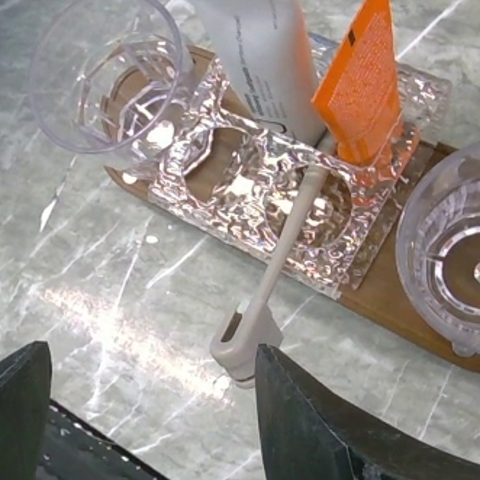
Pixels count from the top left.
The orange-ended tube @ x=360, y=64 is on the left or the right of the end effector? For the orange-ended tube @ x=360, y=64, it's right.
How far is it, along the gripper's heading, from the fingertips to the orange-ended tube @ x=360, y=64 (m)? 0.093 m along the approach axis.
Please find the distance between the white toothbrush @ x=279, y=255 and the gripper's fingertips. Give it in m. Around 0.104 m to the white toothbrush @ x=279, y=255.
Work out how far left or right the tray @ x=387, y=316 is from the claw. Give it in m. About 0.120 m right.
